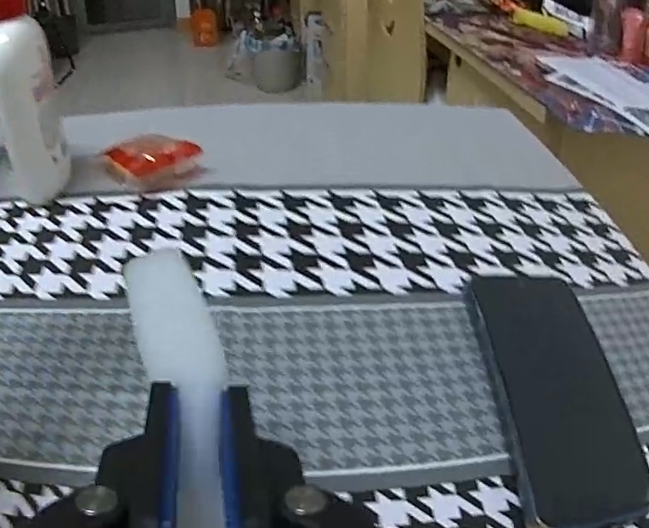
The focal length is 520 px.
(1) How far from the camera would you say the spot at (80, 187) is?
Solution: The depth is 15.0 in.
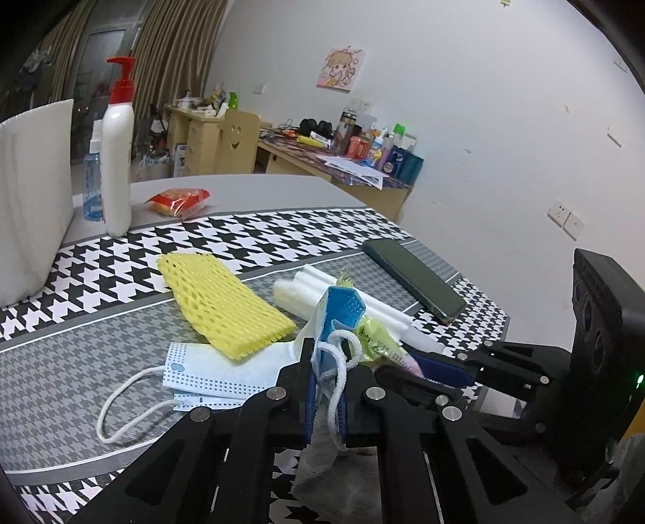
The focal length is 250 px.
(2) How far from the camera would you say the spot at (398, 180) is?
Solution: The depth is 38.5 in.
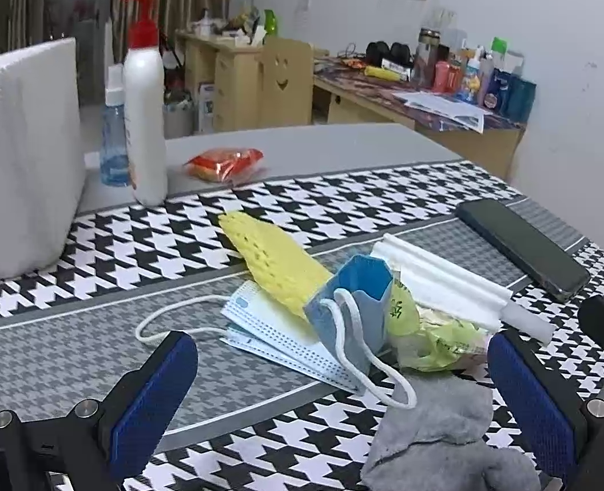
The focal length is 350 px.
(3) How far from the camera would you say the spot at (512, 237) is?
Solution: The depth is 12.3 in.
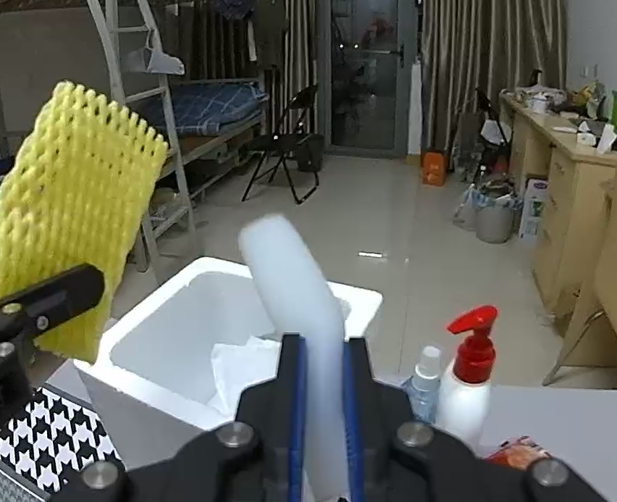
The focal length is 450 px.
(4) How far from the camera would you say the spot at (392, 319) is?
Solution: The depth is 72.1 in.
